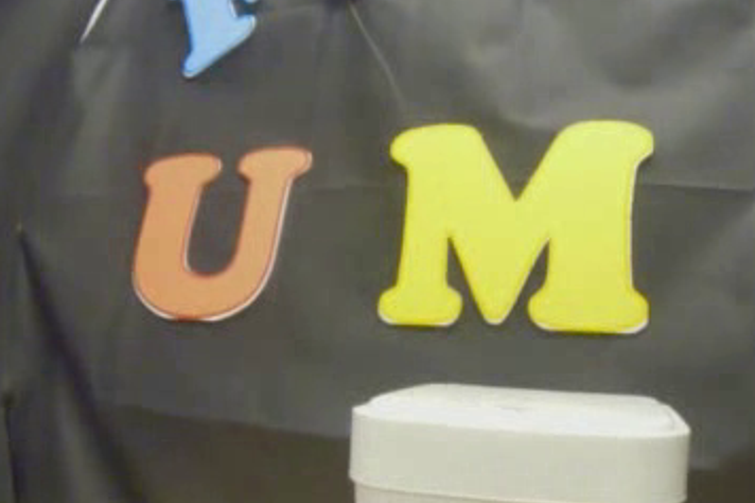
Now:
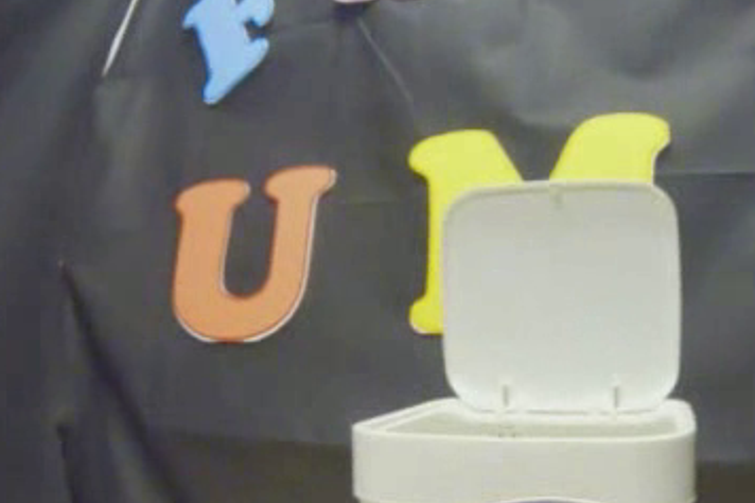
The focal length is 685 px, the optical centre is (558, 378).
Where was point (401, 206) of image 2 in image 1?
[376, 196]
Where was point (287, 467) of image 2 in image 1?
[240, 451]
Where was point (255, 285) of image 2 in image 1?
[220, 264]
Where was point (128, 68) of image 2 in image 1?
[108, 35]
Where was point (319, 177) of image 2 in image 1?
[294, 159]
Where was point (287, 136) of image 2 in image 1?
[266, 117]
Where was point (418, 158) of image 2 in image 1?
[400, 148]
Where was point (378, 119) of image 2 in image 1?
[361, 107]
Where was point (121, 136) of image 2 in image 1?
[94, 103]
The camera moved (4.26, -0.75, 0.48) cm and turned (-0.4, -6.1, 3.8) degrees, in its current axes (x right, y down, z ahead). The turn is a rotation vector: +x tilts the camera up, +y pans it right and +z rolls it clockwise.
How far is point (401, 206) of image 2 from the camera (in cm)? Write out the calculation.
In image 1: (376, 196)
Lens distortion: too large to triangulate
Depth by eye: about 87.5 cm
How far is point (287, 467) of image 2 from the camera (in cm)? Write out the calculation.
In image 1: (240, 451)
Lens distortion: too large to triangulate
Depth by eye: about 91.0 cm
